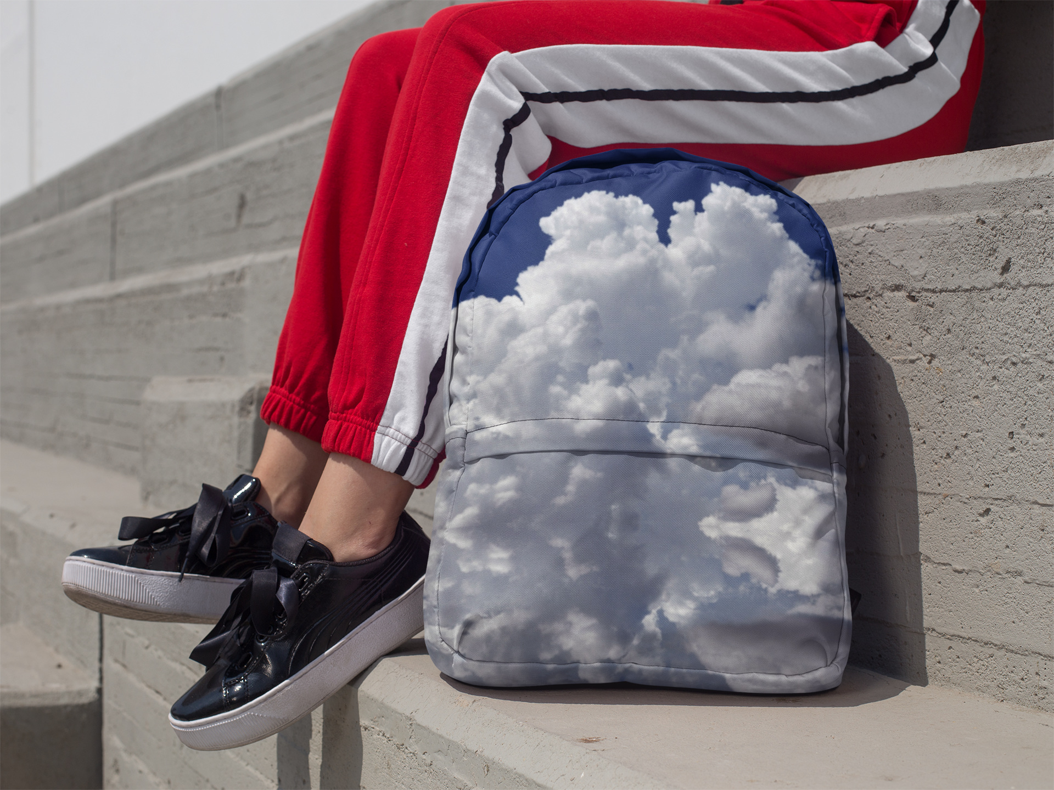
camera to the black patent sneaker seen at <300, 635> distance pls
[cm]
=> 92cm, roughly.
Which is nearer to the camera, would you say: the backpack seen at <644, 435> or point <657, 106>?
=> Should be the backpack seen at <644, 435>.
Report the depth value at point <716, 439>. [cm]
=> It's roughly 88cm from the lens.
